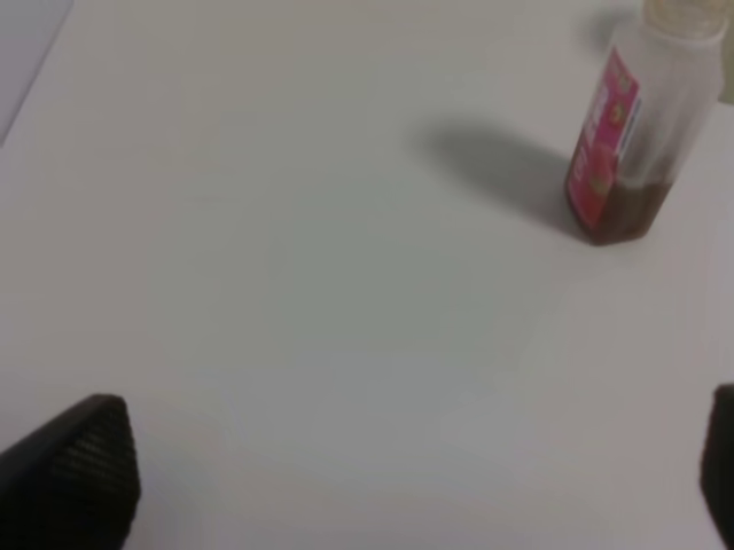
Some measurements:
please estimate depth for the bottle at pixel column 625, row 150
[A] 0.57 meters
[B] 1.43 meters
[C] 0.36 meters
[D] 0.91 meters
[C] 0.36 meters
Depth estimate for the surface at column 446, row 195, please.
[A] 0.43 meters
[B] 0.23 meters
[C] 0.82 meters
[A] 0.43 meters
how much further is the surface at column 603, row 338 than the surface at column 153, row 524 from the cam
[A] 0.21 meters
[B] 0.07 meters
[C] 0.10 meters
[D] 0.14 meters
[B] 0.07 meters
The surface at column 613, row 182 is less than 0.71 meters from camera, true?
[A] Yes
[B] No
[A] Yes
